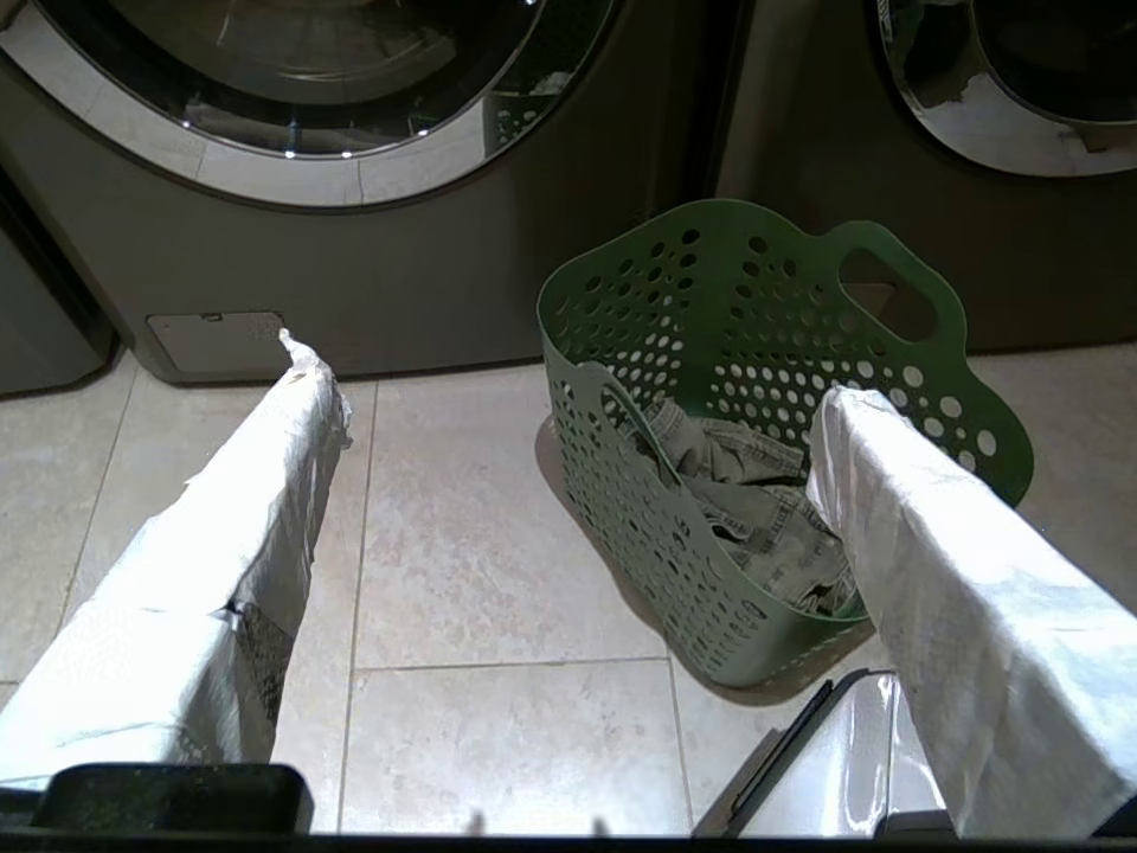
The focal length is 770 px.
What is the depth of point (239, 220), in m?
0.775
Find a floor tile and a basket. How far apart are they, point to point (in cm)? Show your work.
Floor tile: pixel (498, 750), depth ≈ 74.9 cm
Basket: pixel (704, 315), depth ≈ 83.1 cm
Gap in the image plane ≈ 49.4 cm
Depth gap = 83.1 - 74.9 = 8.2 cm
Straight-line distance = sqrt(gap in the image plane^2 + depth gap^2) = sqrt(49.4^2 + 8.2^2) = 50.1 cm
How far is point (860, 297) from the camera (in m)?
0.881
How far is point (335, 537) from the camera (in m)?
0.884
